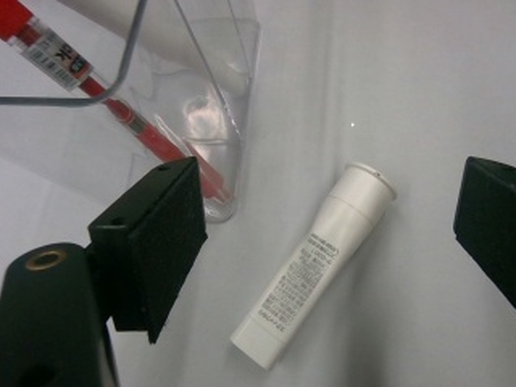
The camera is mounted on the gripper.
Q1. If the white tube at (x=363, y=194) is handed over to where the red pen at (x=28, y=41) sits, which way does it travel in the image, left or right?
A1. Left

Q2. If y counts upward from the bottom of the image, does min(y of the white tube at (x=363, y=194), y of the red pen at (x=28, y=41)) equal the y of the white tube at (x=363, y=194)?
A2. Yes

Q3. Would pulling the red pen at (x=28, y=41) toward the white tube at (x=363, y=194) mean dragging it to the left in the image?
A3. No

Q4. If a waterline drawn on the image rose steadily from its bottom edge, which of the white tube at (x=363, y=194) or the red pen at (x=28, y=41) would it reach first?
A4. The white tube

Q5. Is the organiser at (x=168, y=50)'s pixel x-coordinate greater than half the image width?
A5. No

